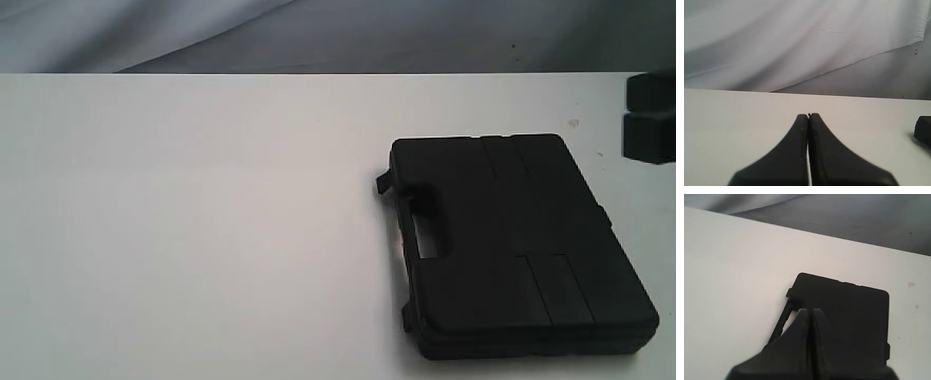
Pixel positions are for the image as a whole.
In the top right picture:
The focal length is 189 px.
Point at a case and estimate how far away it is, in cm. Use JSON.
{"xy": [923, 131], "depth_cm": 47.1}
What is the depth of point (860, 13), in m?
0.787
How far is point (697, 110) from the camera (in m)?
0.588
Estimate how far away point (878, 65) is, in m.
0.924
